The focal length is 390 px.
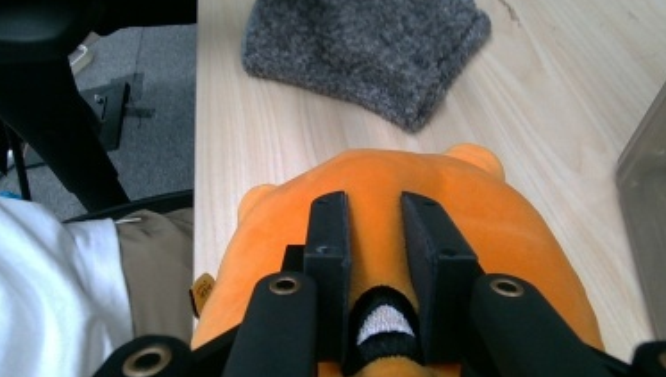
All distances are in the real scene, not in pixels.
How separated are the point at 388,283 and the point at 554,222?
0.177 metres

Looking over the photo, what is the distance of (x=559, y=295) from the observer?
8.8 cm

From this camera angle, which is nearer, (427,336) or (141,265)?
(427,336)

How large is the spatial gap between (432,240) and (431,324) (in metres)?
0.015

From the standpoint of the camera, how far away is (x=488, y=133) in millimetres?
255

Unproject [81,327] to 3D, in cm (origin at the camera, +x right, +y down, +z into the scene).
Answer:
(-16.5, 9.1, 25.1)

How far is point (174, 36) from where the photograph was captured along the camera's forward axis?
148.8cm

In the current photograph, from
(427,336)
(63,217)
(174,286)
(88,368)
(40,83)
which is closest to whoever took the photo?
(427,336)

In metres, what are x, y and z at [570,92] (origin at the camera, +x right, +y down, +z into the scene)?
(0.163, -0.066, 0.266)

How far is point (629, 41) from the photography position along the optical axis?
28.6 cm

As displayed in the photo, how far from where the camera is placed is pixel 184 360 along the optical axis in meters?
0.056

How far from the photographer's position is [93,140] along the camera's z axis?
16.82 inches

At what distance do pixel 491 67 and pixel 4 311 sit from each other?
0.362m

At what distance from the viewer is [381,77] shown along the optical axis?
26.4cm

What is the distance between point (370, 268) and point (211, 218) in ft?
0.595

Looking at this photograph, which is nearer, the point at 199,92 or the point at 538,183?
the point at 538,183

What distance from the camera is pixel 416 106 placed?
0.247 meters

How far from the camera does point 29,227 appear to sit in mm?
288

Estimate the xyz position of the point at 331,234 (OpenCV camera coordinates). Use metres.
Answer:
(0.000, 0.009, 0.077)

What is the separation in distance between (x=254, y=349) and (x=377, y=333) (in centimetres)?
2.7

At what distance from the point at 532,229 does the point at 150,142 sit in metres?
1.280

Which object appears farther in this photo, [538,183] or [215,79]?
[215,79]

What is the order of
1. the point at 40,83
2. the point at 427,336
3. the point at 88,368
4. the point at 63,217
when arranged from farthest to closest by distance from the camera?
the point at 63,217 → the point at 40,83 → the point at 88,368 → the point at 427,336
